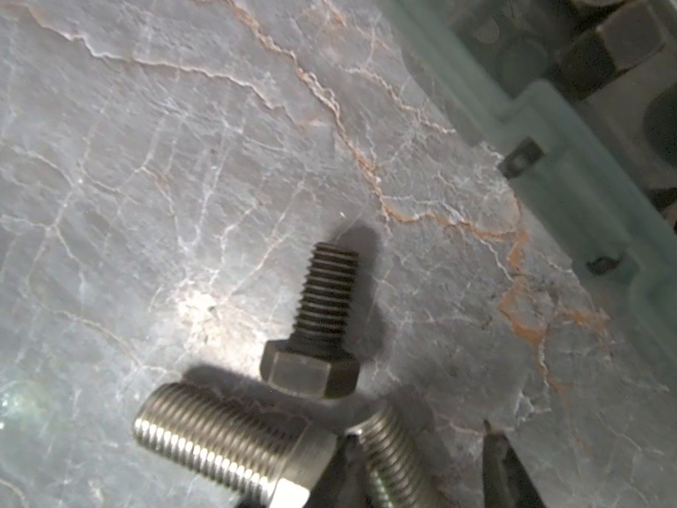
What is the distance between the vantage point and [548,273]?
0.334 ft

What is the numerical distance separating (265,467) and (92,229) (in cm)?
7.6

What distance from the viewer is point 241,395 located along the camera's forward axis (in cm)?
12.3

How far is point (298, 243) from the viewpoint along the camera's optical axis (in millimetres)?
115

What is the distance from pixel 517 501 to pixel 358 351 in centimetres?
5.3

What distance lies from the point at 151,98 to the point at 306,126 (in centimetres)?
4.3

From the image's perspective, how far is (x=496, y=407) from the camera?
4.26 inches

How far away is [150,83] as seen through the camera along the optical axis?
119 millimetres

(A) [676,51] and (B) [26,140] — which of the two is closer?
(A) [676,51]

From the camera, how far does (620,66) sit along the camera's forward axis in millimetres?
76

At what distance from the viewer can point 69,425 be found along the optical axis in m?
0.13

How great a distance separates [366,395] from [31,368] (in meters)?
0.09

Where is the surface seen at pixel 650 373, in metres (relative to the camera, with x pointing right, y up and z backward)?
(0.087, -0.031, -0.099)

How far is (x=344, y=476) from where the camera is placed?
92mm

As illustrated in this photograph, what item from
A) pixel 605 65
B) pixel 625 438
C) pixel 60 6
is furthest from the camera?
pixel 60 6

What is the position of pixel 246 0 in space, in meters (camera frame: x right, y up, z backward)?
(-0.024, 0.064, -0.112)

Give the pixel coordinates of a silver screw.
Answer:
(408,504)

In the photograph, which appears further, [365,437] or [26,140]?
[26,140]
